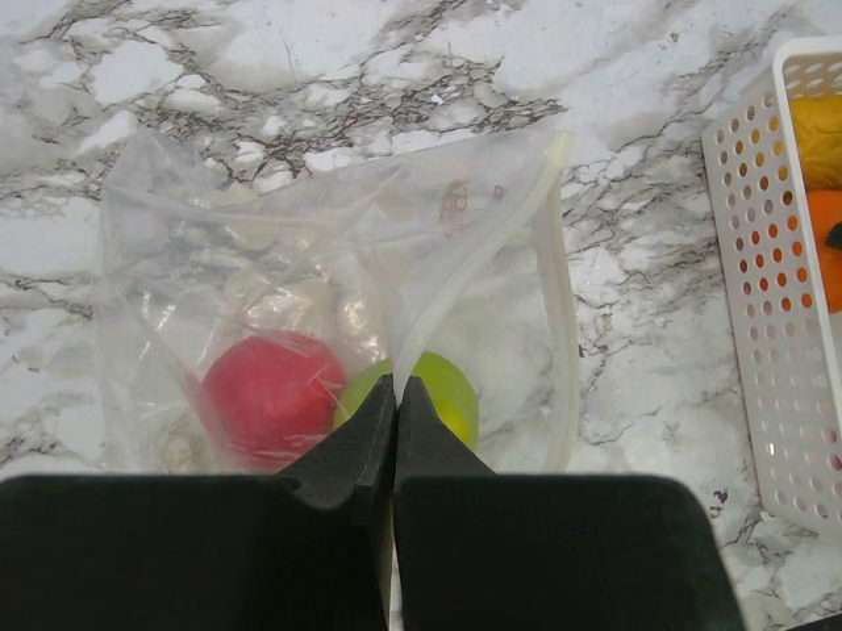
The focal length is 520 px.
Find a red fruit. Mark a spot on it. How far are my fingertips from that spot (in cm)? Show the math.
Where the fingertips would meet: at (401, 387), depth ≈ 14.9 cm
Red fruit: at (272, 391), depth ≈ 24.5 cm
Ahead = object depth − fingertip depth = 24.5 − 14.9 = 9.6 cm
Right of the fingertips ≈ -6.6 cm
Down from the fingertips ≈ 1.4 cm
Straight-line distance = √(ahead² + right² + down²) = √(9.6² + (-6.6)² + 1.4²) = 11.7 cm
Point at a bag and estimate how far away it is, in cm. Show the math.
Pixel: (253, 312)
Edges: (95, 302), (571, 300)
Apparent size = √((571 − 95)² + (302 − 300)²) = 476 px
Actual size ≈ 30.5 cm
Depth = focal length × actual size / apparent size = 520 × 30.5 / 476 = 33.3 cm
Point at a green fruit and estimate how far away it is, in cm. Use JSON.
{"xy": [449, 387], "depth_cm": 24.6}
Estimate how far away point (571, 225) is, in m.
0.353
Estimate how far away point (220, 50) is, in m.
0.344
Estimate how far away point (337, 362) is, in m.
0.280
